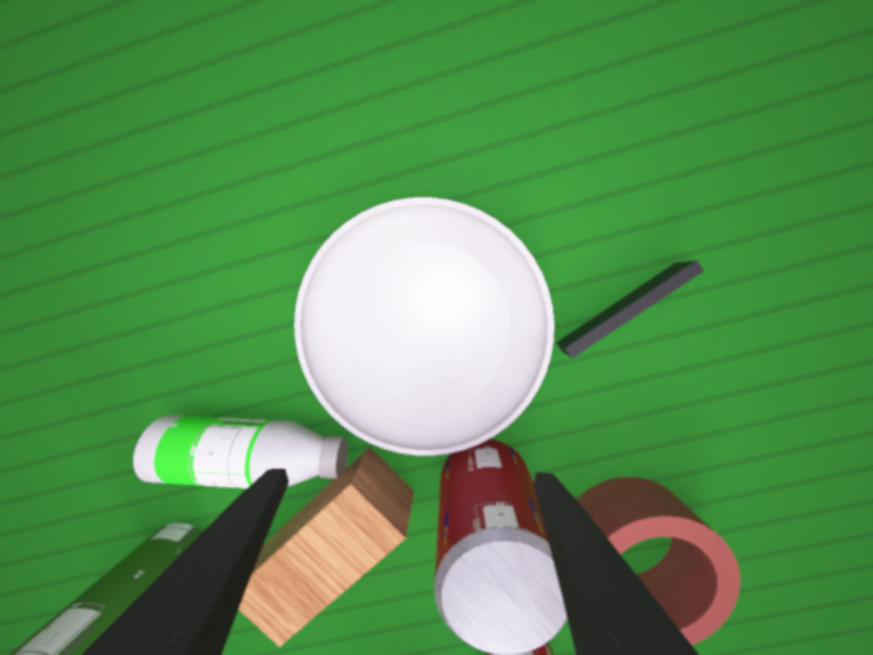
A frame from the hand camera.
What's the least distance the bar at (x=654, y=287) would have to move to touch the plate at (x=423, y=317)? 1.0 centimetres
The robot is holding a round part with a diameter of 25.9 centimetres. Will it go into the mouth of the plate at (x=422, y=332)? no
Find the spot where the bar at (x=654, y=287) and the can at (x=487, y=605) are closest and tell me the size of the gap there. 8.7 centimetres
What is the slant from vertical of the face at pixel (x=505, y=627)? 90°
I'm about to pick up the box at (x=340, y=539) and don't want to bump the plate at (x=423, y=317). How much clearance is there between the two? 1.6 centimetres
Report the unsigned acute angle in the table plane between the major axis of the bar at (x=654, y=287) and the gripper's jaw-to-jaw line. 37°
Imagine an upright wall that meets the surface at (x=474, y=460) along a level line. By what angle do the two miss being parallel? 0°
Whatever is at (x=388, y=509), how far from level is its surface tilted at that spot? 89°
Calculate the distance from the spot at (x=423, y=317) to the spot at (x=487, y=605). 18.1 centimetres
